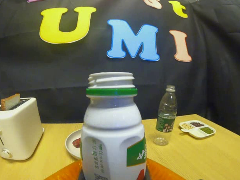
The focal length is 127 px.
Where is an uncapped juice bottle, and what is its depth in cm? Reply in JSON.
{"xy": [112, 146], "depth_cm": 8.0}
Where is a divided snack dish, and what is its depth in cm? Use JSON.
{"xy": [197, 129], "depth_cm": 48.1}
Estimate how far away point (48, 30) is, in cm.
45.9
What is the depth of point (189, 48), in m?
0.805
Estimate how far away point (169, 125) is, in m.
0.375
